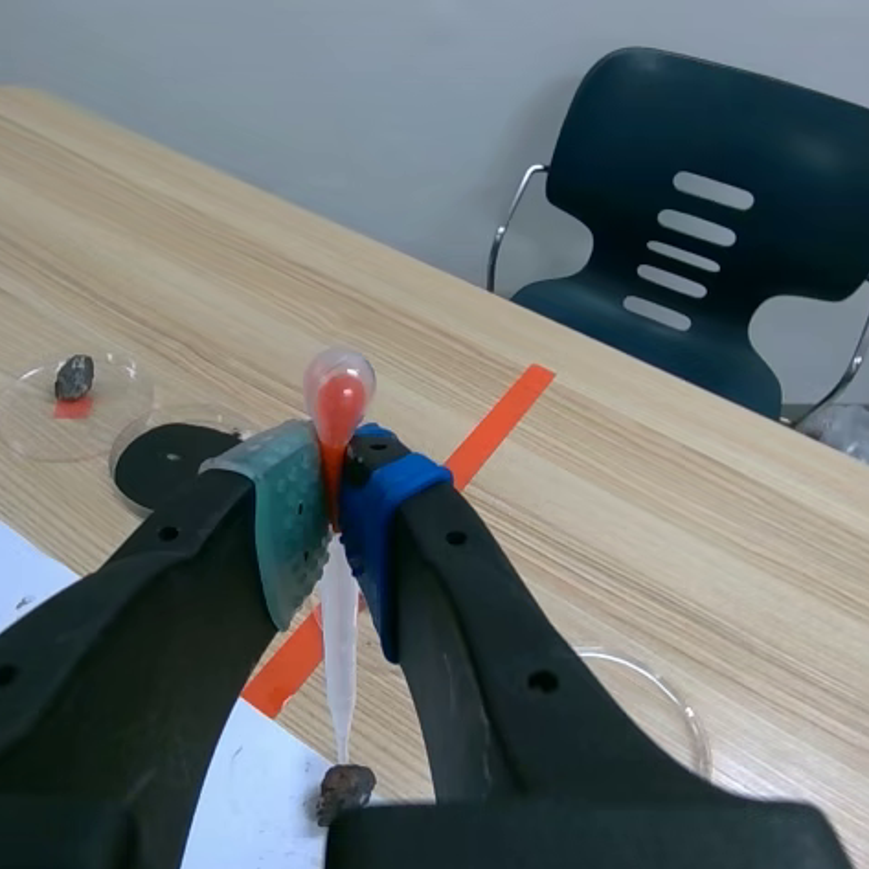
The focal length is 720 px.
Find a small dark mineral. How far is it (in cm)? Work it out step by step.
Position in the image: (348, 785)
Opposite edges: (320, 795), (370, 795)
Span in the image = 370 − 320 = 50 px
Actual span ≈ 2.0 cm
Depth = focal length × actual span / span in the image = 720 × 2.0 / 50 = 28.8 cm
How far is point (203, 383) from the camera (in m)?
0.474
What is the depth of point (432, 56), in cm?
99.2
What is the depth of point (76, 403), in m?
0.445
